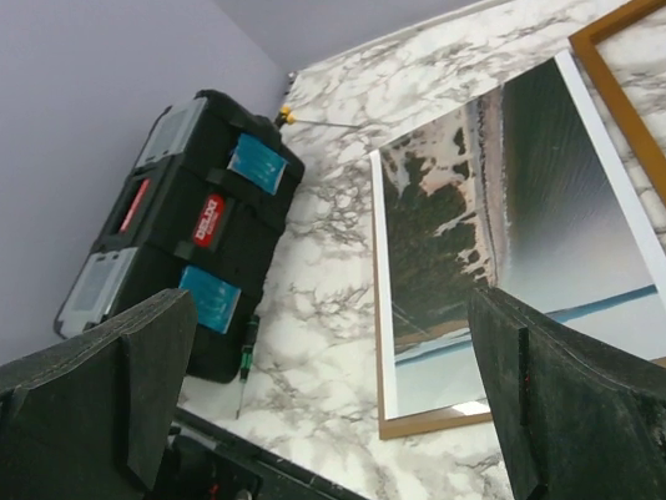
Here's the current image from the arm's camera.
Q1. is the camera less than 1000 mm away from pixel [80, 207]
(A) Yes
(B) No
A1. (A) Yes

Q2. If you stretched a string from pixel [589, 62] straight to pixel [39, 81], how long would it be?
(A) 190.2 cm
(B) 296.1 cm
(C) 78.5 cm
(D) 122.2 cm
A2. (C) 78.5 cm

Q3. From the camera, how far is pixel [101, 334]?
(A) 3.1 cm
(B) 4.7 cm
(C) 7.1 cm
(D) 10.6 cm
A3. (D) 10.6 cm

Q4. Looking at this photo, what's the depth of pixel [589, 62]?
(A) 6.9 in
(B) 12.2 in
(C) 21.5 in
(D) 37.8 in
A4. (C) 21.5 in

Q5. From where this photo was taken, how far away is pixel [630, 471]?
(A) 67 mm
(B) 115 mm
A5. (A) 67 mm

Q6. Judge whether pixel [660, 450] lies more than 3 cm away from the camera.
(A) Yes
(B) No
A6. (A) Yes

